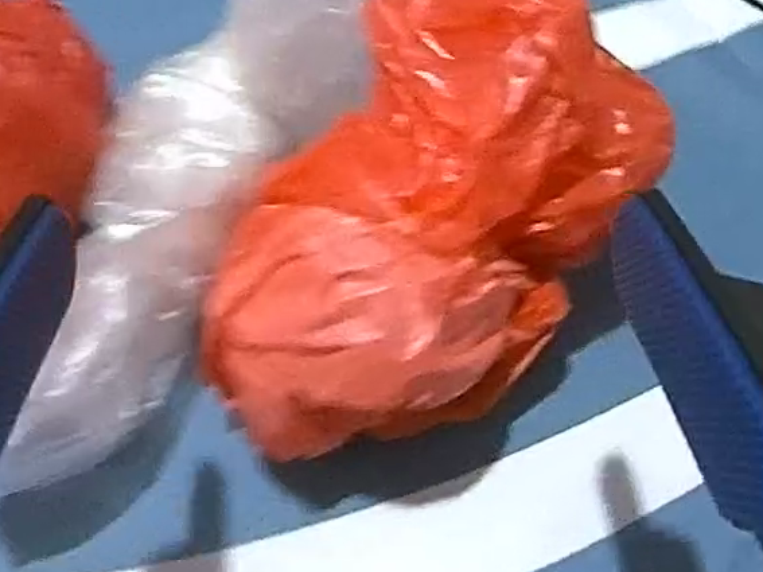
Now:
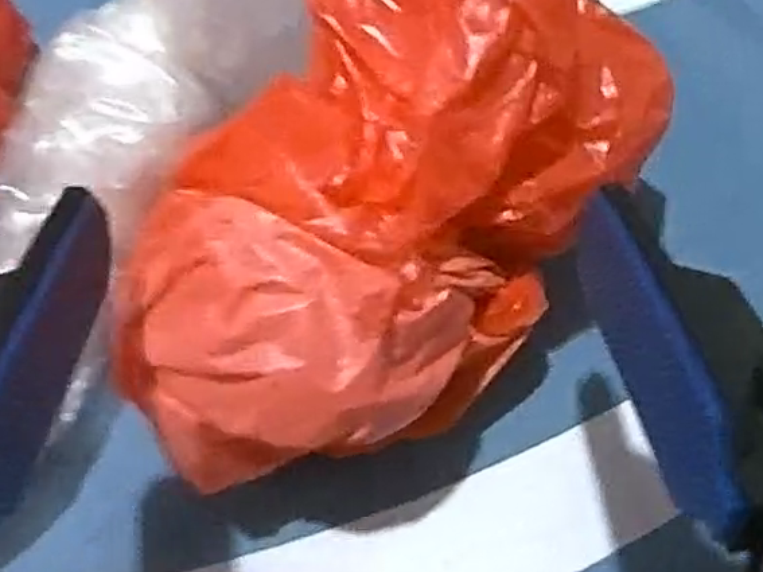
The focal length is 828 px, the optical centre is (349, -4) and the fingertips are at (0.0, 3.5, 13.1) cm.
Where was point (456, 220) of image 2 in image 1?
[500, 228]
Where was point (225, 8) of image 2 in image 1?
[295, 56]
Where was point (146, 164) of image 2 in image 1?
[228, 186]
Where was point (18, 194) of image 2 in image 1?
[116, 208]
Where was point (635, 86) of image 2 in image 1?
[644, 125]
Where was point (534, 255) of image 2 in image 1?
[559, 264]
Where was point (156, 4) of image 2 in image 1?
[235, 51]
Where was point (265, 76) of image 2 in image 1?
[331, 114]
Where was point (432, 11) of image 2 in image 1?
[480, 60]
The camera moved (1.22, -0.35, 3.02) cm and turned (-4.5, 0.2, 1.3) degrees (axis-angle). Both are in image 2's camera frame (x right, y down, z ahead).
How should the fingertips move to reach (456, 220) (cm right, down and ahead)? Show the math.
Match in image 1: (500, 228)
Lens distortion: small
Corrected for the turn = (500, 228) rotated by (4.5, -0.2, -1.3) degrees = (499, 156)
Shift in y = 156 - 220 = -64 px
Pixels from centre = 156 - (-4) = 160 px
Depth = (focal length * move down - pixels from centre * move ahead) / shift = (828 * (-0.35) - 160 * 3.02) / (-64) = (-289.8 - 483.2) / (-64) = -773 / (-64) = 12.1 cm
Right of the camera = (x - centre x) * depth / focal length = (456 - 349) * 12.1 / 828 = 1.6 cm
Down from the camera = (y - centre y) * depth / focal length = (220 - (-4)) * 12.1 / 828 = 3.3 cm
From the fingertips = (right, down, depth) - fingertips = (1.6, 3.3, 12.1) - (0.0, 3.5, 13.1) = (1.6, -0.2, -1.0) cm
Between the fingers? yes
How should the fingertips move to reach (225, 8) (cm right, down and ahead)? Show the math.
Match in image 1: (295, 56)
Lens distortion: small
Corrected for the turn = (295, 56) rotated by (4.5, -0.2, -1.3) degrees = (293, -8)
Shift in x = 293 - 225 = 68 px
Pixels from centre = 293 - 349 = -56 px
Depth = (focal length * move right - pixels from centre * move ahead) / shift = (828 * 1.22 - (-56) * 3.02) / 68 = (1010.16 - (-169.12)) / 68 = 1179.28 / 68 = 17.3 cm
Right of the camera = (x - centre x) * depth / focal length = (225 - 349) * 17.3 / 828 = -2.6 cm
Down from the camera = (y - centre y) * depth / focal length = (8 - (-4)) * 17.3 / 828 = 0.3 cm
From the fingertips = (right, down, depth) - fingertips = (-2.6, 0.3, 17.3) - (0.0, 3.5, 13.1) = (-2.6, -3.2, 4.2) cm
Between the fingers? no
